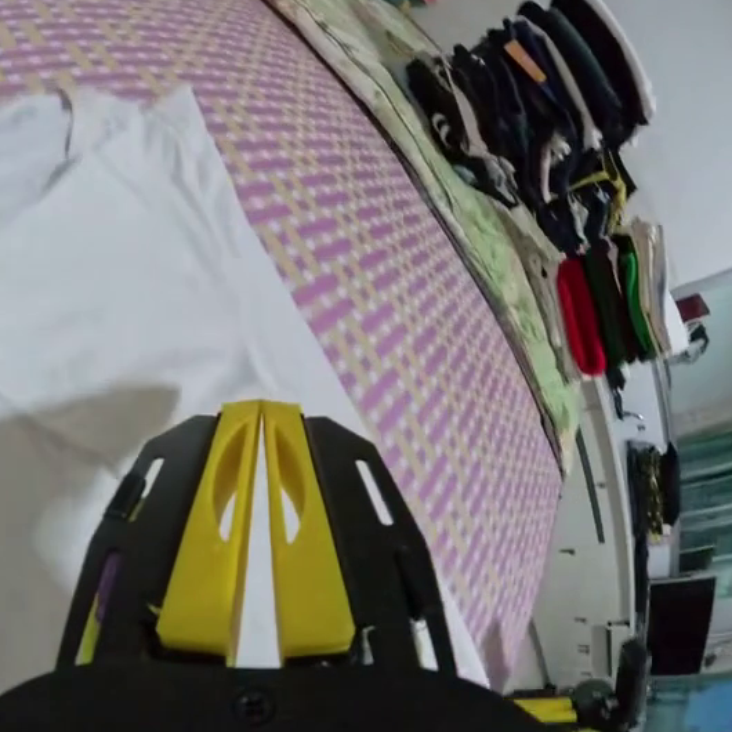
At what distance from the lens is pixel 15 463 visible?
11.4 centimetres

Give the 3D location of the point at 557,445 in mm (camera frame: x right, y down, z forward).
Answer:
(353, 134, 668)

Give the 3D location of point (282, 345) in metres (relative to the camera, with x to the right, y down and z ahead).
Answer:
(-0.055, -0.014, 0.256)

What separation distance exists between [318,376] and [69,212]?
19.2 cm

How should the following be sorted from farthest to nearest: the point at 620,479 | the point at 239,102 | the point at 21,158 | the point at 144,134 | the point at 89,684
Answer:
the point at 620,479 > the point at 239,102 > the point at 144,134 > the point at 21,158 > the point at 89,684

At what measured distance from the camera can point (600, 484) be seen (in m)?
1.685

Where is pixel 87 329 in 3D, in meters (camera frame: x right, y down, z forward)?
(-0.135, -0.021, 0.158)

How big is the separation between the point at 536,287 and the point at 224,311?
24.40 inches

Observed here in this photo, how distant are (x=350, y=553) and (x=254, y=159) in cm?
33.4

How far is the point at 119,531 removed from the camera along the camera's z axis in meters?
0.064

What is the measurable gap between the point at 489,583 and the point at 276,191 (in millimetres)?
441

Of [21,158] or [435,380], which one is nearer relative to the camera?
[21,158]

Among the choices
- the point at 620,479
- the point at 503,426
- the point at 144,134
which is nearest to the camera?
the point at 144,134

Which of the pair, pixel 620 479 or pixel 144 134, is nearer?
pixel 144 134

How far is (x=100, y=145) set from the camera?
19.3 cm

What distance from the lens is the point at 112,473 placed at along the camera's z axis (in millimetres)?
148

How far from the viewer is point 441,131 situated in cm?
60.4

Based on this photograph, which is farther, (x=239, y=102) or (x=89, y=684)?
(x=239, y=102)

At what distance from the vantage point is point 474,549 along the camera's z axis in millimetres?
366

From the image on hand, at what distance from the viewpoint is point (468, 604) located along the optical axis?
0.335m

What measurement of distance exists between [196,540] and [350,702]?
4.3cm

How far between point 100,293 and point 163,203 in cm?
8.5

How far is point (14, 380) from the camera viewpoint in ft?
0.406
